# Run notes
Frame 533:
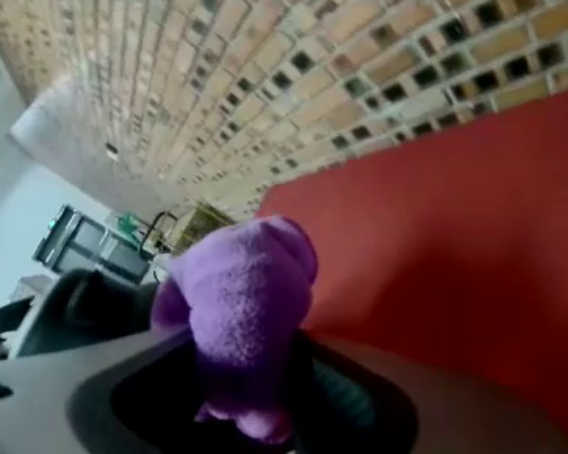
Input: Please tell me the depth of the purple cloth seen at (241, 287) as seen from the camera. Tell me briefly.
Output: 0.085 m or so.
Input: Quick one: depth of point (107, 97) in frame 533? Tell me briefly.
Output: 0.794 m, roughly.
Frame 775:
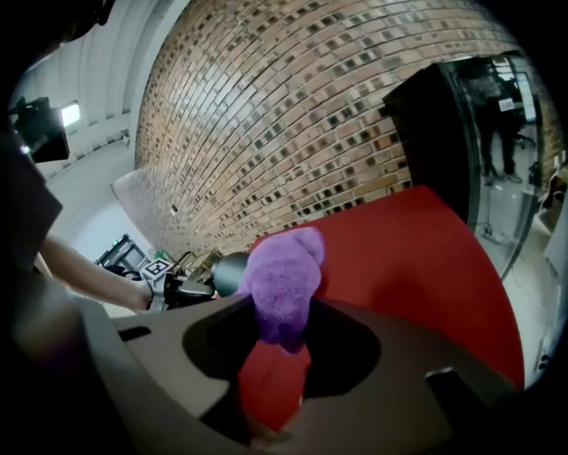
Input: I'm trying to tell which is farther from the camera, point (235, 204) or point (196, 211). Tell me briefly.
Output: Point (196, 211) is the farther one.
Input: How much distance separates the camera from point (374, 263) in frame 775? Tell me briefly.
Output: About 0.247 m.
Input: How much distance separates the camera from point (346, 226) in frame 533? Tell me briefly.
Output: Roughly 0.288 m from the viewpoint.
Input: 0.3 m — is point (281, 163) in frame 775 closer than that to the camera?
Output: no
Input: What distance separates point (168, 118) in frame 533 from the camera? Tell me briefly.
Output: Looks like 0.814 m.
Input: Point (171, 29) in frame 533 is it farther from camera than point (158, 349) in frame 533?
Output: yes
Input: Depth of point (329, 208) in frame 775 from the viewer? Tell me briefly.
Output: That's 0.759 m.
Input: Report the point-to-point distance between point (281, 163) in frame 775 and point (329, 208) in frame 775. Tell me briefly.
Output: 0.379 m
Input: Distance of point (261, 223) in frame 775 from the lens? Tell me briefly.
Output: 1.045 m or so.
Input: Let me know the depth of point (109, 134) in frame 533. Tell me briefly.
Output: Maybe 1.145 m.
